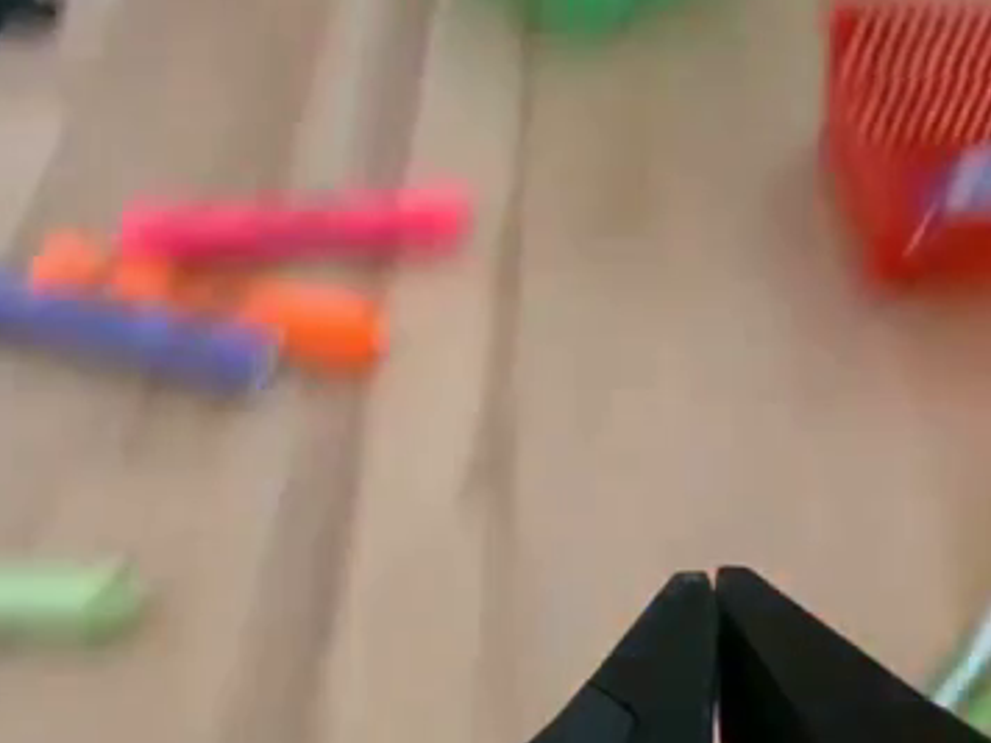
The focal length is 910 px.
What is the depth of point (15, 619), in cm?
25.4
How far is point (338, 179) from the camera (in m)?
0.35
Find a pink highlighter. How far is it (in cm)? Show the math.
Position in the image: (368, 221)
Edges: (117, 237), (468, 217)
Apparent size = √((468 − 117)² + (237 − 217)²) = 352 px
True size ≈ 12.0 cm
Distance from the camera = focal length × true size / apparent size = 910 × 12.0 / 352 = 31.0 cm
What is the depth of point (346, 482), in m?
0.28
